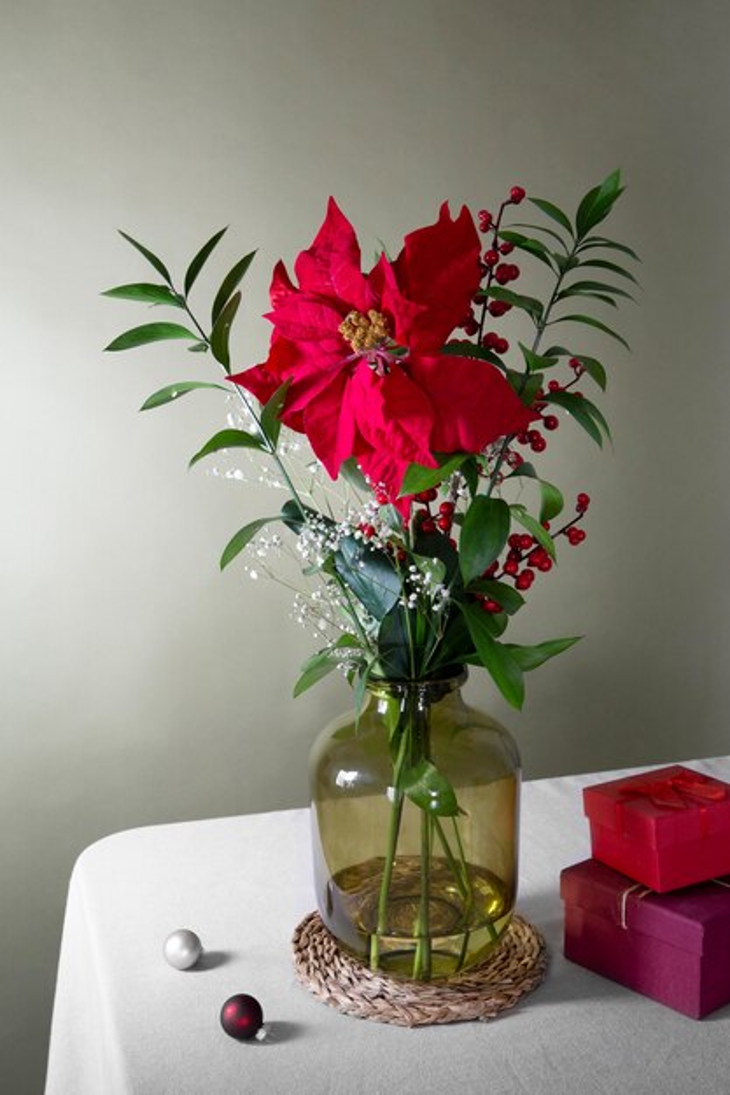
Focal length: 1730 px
sensor-to-point (340, 754) distance	1.33 metres.
lens-to-glass vase at (415, 829) distance	1.31 metres.
the rattan coaster z distance from camera	1.32 metres.
the bouquet distance from viewpoint	1.21 metres.
range to the red poinsettia flower	1.21 metres.
depth excess of point (210, 843) over point (727, 913)	0.31 metres.
lens-to-green stem at (527, 369) distance	1.29 metres.
point (396, 716) camera distance	1.32 metres.
